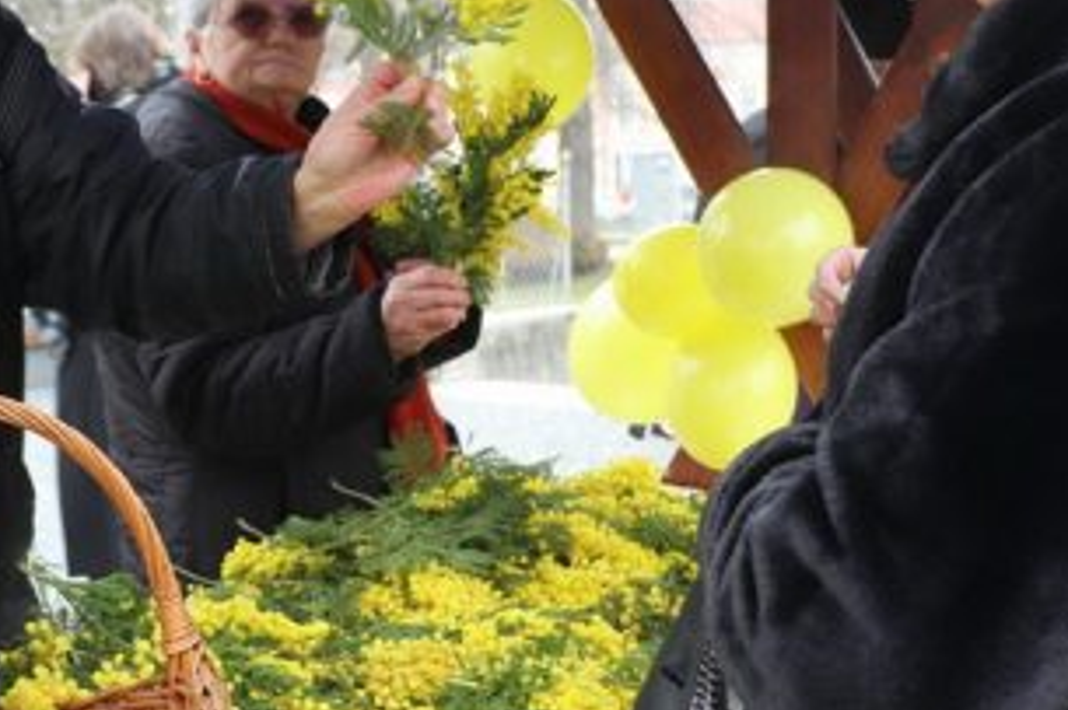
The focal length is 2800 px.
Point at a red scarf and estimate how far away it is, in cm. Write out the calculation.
Location: (369, 271)
Opposite edges: (204, 71), (446, 456)
Size in the image = √((446 - 204)² + (456 - 71)²) = 455 px
Actual size ≈ 49.7 cm
Depth = focal length · actual size / size in the image = 2800 · 49.7 / 455 = 305.8 cm
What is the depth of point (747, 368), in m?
3.583
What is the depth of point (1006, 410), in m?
1.521
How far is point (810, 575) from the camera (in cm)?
159.0
